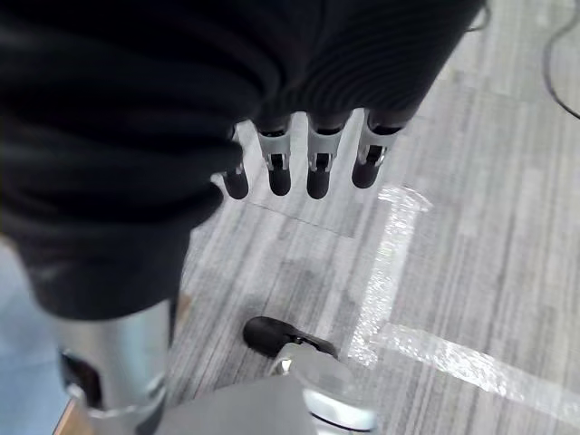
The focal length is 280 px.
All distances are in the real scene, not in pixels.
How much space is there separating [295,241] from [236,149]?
57.6 centimetres

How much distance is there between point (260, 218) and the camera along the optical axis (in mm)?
653

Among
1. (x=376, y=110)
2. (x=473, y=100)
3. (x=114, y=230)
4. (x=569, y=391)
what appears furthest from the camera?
(x=473, y=100)

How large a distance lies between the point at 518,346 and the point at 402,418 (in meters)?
0.258

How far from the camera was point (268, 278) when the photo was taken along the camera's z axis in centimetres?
62.2

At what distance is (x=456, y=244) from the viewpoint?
0.596 m

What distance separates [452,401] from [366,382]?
155mm

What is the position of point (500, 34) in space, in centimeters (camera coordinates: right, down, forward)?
(55.4, -48.3, 69.9)

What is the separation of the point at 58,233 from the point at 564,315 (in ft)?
2.587

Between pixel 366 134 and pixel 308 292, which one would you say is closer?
pixel 366 134

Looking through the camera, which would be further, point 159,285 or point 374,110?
point 374,110

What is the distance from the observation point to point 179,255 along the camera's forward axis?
64 millimetres

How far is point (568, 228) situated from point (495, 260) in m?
0.169

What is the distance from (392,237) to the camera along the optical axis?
612mm

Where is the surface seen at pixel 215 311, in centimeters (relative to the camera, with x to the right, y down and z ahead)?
(-12.7, 17.0, 61.3)

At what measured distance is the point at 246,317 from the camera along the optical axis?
1.979ft

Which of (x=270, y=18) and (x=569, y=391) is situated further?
(x=569, y=391)

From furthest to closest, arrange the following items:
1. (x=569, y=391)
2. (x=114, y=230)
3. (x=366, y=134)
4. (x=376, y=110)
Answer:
1. (x=569, y=391)
2. (x=366, y=134)
3. (x=376, y=110)
4. (x=114, y=230)

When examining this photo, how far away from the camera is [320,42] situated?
71mm

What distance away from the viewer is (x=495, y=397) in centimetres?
52.6

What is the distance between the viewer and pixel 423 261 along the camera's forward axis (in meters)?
0.593

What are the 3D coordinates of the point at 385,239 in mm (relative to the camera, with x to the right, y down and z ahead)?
(236, 17, 612)
